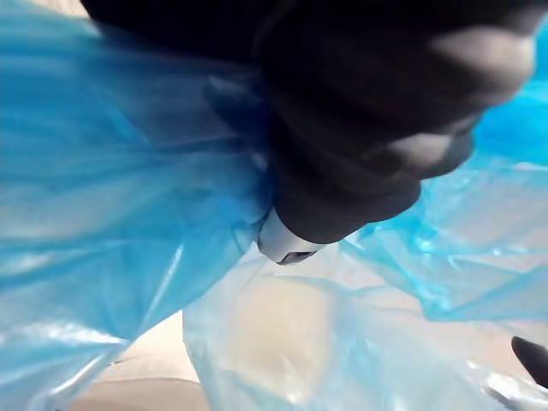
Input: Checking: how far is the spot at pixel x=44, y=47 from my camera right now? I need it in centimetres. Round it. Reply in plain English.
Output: Estimated at 13 cm.
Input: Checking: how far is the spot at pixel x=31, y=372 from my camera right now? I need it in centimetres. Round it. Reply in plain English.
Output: Estimated at 13 cm.
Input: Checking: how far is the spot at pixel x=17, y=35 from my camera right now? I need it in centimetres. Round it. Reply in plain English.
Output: Estimated at 12 cm.
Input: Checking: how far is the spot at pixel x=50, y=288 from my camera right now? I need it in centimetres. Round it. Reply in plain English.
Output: Estimated at 13 cm.
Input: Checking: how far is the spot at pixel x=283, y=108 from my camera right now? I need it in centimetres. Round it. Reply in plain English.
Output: Estimated at 9 cm.
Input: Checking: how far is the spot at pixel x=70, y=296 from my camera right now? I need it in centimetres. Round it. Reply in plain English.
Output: Estimated at 14 cm.
